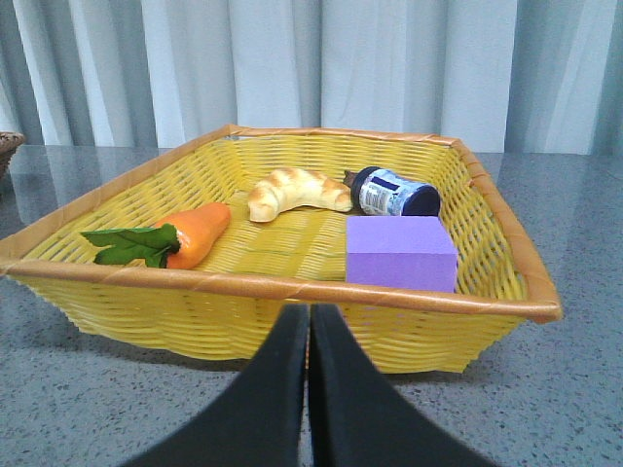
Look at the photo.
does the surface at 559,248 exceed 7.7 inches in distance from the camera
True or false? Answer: true
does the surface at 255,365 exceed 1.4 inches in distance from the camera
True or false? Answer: true
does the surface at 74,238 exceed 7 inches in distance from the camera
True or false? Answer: true
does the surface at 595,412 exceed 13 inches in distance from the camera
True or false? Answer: false
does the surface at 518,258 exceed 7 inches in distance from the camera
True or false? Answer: true
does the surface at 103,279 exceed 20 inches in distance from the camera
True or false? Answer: false
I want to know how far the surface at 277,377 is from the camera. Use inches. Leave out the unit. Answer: 3.1
